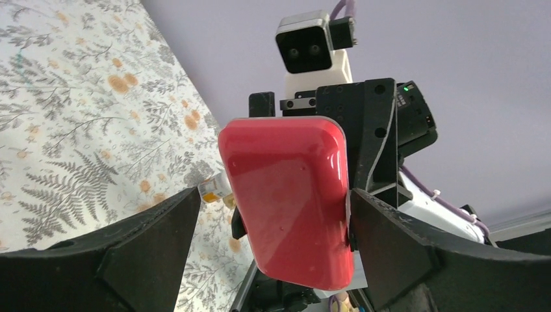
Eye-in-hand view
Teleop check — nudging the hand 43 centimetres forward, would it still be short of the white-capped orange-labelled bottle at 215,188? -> Nope.
